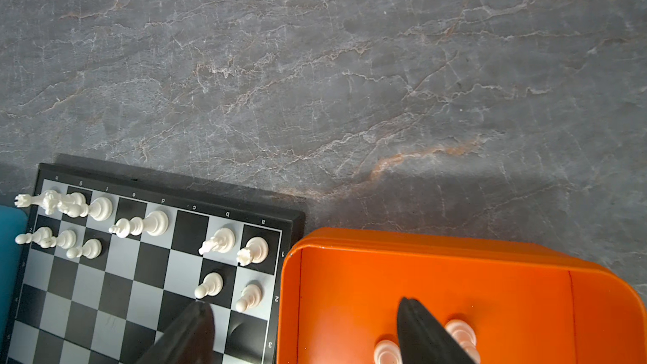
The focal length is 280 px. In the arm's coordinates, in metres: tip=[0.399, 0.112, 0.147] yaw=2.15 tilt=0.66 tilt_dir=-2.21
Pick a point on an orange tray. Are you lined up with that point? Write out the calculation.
Orange tray: pixel (556, 318)
Where the gripper would land if lowered straight down: (344, 246)
Error right in the picture ≈ 0.137 m
Error up in the picture ≈ -0.038 m
Picture right, in the arm's axes = (cos(yaw), sin(yaw)) = (cos(2.15), sin(2.15)) = (-0.547, 0.837)
Picture up, in the arm's axes = (-sin(yaw), cos(yaw)) = (-0.837, -0.547)
Move = error right × picture right + error up × picture up = 0.137 × (-0.547, 0.837) + (-0.038) × (-0.837, -0.547) = (-0.043, 0.135) m
Goal = tip + move = (0.399, 0.112) + (-0.043, 0.135) = (0.356, 0.247) m
Length of the move = √((-0.043)² + 0.135²) = 0.142 m
Lined up (within 0.02 m)? 0.142 ≥ 0.02, so no
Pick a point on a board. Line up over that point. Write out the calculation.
Board: pixel (91, 310)
Where the gripper would land if lowered straight down: (344, 246)
Error right in the picture ≈ -0.226 m
Error up in the picture ≈ -0.057 m
Picture right, in the arm's axes = (cos(yaw), sin(yaw)) = (cos(2.15), sin(2.15)) = (-0.547, 0.837)
Picture up, in the arm's axes = (-sin(yaw), cos(yaw)) = (-0.837, -0.547)
Move = error right × picture right + error up × picture up = -0.226 × (-0.547, 0.837) + (-0.057) × (-0.837, -0.547) = (0.171, -0.158) m
Goal = tip + move = (0.399, 0.112) + (0.171, -0.158) = (0.570, -0.046) m
Length of the move = √(0.171² + (-0.158)²) = 0.233 m
Lined up before moving (within 0.02 m)? 0.233 ≥ 0.02, so no
